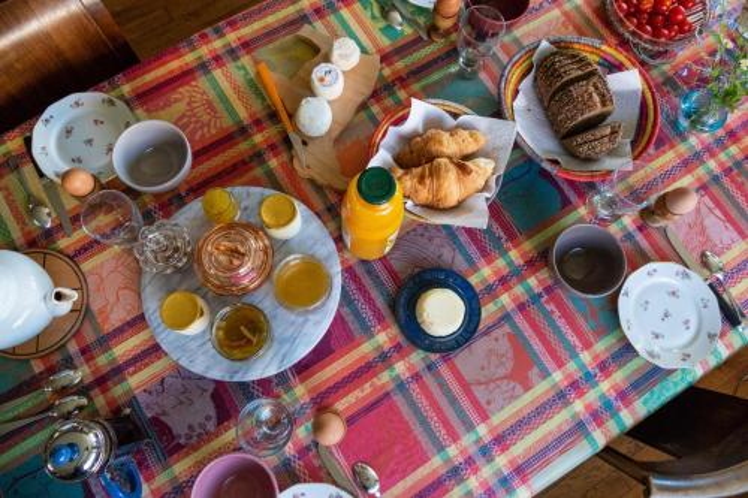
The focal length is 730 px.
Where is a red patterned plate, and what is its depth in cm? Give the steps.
Pixel: (608, 66)
Opposite edges: (504, 69), (658, 124)
Size in pixels = sqrt((658 - 504)^2 + (124 - 69)^2) = 164 px
Physical size ≈ 26.4 cm
Distance from the camera = focal length * physical size / size in pixels = 730 * 26.4 / 164 = 117.5 cm
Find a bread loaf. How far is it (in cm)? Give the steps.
Pixel: (578, 103)
Opposite edges: (554, 51), (602, 156)
Size in pixels = sqrt((602 - 554)^2 + (156 - 51)^2) = 115 px
Physical size ≈ 18.0 cm
Distance from the camera = focal length * physical size / size in pixels = 730 * 18.0 / 115 = 114.3 cm
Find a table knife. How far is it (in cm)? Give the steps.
Pixel: (281, 112)
Opposite edges: (259, 63), (305, 166)
Size in pixels = sqrt((305 - 259)^2 + (166 - 63)^2) = 113 px
Physical size ≈ 17.2 cm
Distance from the camera = focal length * physical size / size in pixels = 730 * 17.2 / 113 = 111.1 cm
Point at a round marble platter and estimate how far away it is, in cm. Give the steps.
Pixel: (264, 298)
Opposite edges: (163, 347), (334, 246)
Size in pixels = sqrt((334 - 163)^2 + (347 - 246)^2) = 199 px
Physical size ≈ 28.1 cm
Distance from the camera = focal length * physical size / size in pixels = 730 * 28.1 / 199 = 103.1 cm
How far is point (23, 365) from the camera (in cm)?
103.5
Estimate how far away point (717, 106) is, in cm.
116.8
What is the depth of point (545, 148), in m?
1.148
